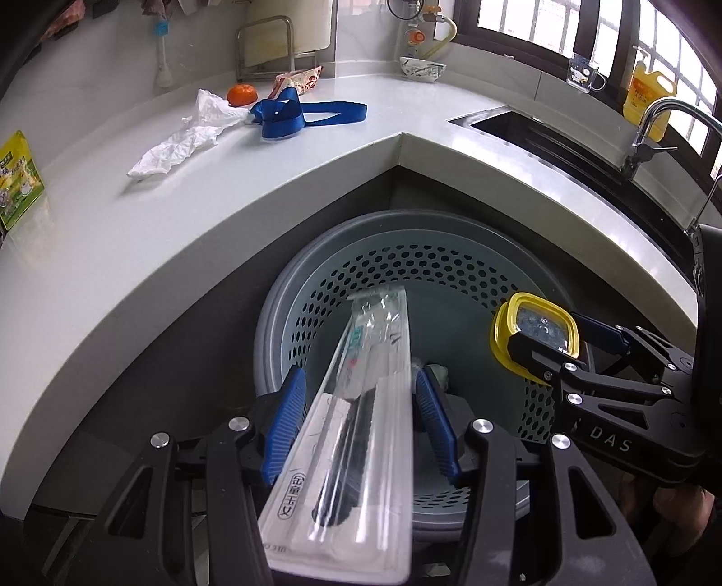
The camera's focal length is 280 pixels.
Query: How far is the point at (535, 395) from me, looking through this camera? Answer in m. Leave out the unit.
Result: 0.22
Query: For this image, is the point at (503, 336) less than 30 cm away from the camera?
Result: Yes
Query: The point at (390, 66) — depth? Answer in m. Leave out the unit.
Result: 0.54
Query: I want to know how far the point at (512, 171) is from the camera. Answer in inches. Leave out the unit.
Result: 8
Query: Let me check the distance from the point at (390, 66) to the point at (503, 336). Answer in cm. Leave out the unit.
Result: 77
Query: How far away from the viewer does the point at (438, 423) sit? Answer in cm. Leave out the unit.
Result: 8
